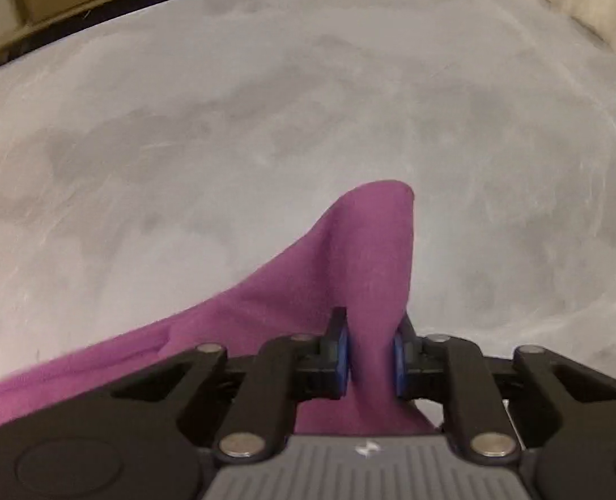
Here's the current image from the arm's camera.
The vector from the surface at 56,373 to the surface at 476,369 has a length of 203 mm.
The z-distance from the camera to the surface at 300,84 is 326 mm.
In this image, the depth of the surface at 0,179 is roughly 282 mm.
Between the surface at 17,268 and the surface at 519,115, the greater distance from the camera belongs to the surface at 519,115.
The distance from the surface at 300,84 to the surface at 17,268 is 253 mm.
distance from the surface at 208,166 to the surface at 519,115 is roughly 248 mm
